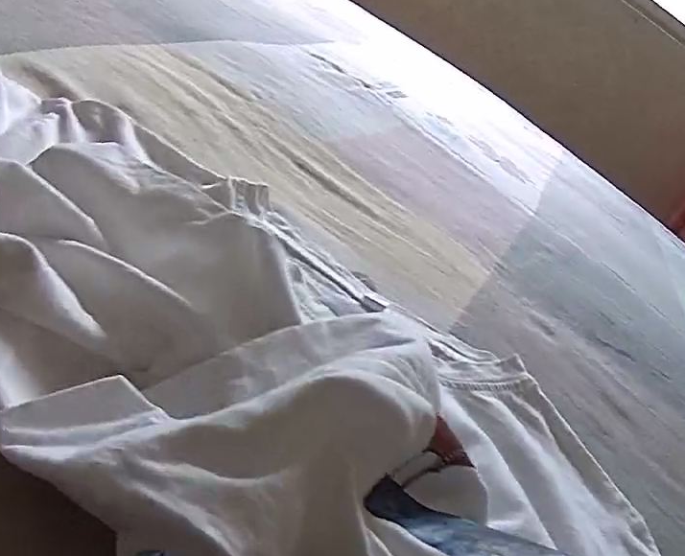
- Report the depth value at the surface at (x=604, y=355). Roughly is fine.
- 545 millimetres
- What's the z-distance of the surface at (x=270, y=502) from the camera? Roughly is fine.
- 160 millimetres
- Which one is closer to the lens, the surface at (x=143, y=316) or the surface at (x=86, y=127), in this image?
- The surface at (x=143, y=316)
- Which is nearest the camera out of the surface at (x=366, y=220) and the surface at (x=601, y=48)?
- The surface at (x=366, y=220)
